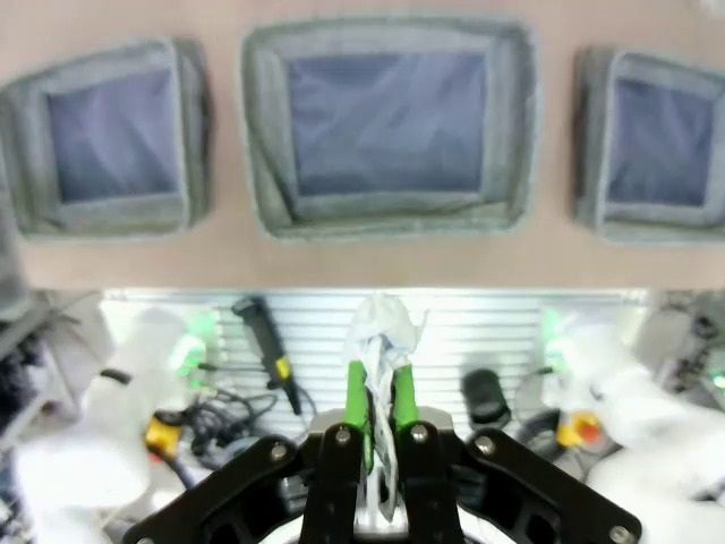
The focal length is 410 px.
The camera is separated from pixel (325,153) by 449 mm.
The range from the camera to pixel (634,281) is 514 mm.
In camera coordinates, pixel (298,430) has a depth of 825 mm.
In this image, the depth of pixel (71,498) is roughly 386 mm.
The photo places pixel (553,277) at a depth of 514 mm.
